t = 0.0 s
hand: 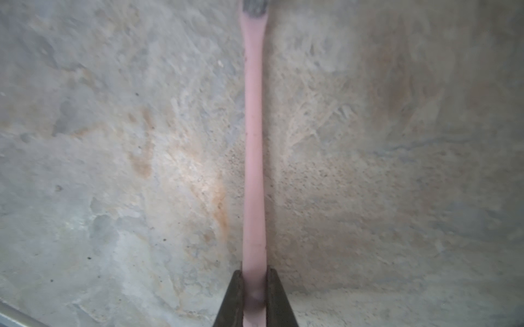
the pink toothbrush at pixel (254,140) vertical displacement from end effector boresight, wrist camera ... Up by 0.064 m
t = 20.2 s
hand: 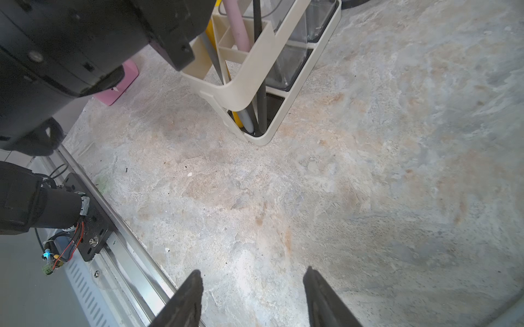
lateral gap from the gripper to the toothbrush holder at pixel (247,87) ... Left by 0.008 m
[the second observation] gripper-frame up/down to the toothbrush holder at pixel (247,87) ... Up by 0.078 m
